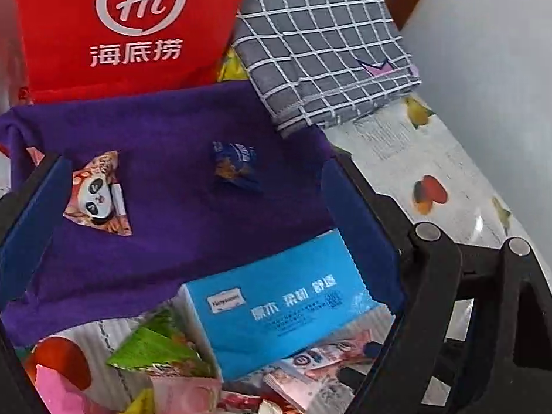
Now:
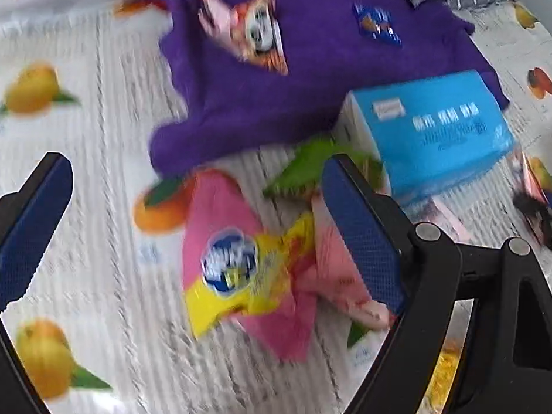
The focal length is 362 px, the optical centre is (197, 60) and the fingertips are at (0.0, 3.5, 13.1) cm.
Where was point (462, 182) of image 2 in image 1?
[314, 345]
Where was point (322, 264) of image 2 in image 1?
out of view
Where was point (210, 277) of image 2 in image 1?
out of view
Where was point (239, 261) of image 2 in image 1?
out of view
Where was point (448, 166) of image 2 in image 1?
[291, 347]
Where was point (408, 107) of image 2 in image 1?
[249, 295]
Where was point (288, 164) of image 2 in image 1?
[128, 335]
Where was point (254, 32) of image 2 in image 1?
[88, 205]
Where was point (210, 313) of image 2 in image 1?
out of view
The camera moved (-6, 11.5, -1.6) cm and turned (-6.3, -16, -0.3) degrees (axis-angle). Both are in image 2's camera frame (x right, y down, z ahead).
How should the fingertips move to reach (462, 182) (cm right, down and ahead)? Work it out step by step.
In image 1: (314, 345)
Lens distortion: too large to triangulate
Estimated depth ~ 24.2 cm
Right of the camera ~ 23.5 cm
Down from the camera ~ 10.7 cm
Offset = (right, down, depth) - fingertips = (23.5, 10.7, 24.2) - (0.0, 3.5, 13.1) = (23.5, 7.2, 11.1) cm
Is that point where the fingertips would close? no
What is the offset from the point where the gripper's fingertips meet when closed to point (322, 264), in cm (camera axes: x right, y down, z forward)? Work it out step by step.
In image 1: out of view, so can't triangulate
Estimated depth ~ 19.3 cm
Right of the camera ~ 8.0 cm
Down from the camera ~ 12.9 cm
Offset = (right, down, depth) - fingertips = (8.0, 12.9, 19.3) - (0.0, 3.5, 13.1) = (8.0, 9.4, 6.2) cm
Is that point where the fingertips would close? no
